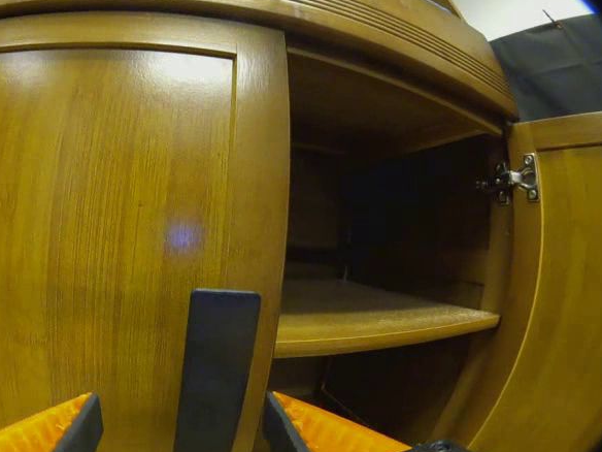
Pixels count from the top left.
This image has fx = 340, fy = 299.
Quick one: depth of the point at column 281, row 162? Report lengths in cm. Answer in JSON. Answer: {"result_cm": 19.0}
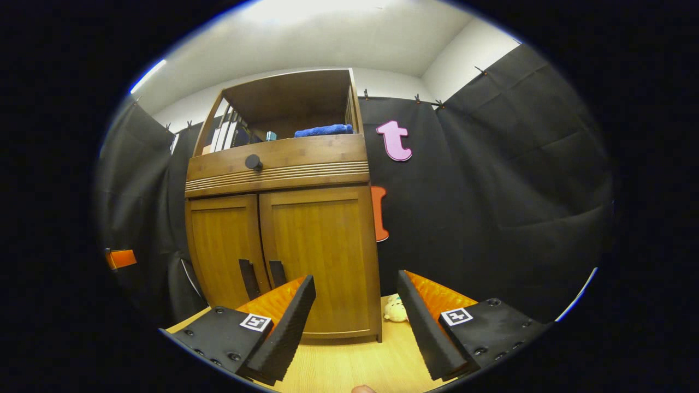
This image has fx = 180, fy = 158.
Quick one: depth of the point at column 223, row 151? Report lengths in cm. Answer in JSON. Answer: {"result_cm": 40.5}
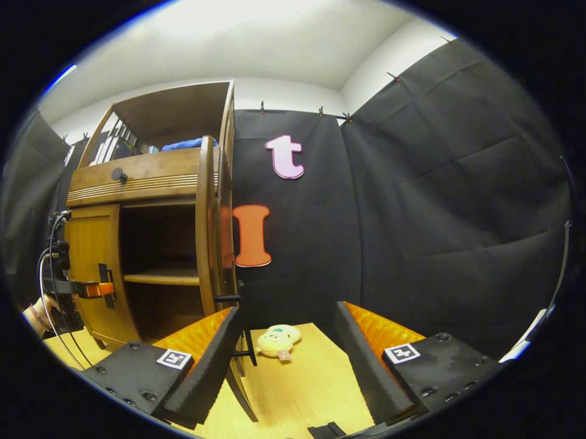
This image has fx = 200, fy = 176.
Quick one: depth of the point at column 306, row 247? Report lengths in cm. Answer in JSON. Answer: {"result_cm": 97.9}
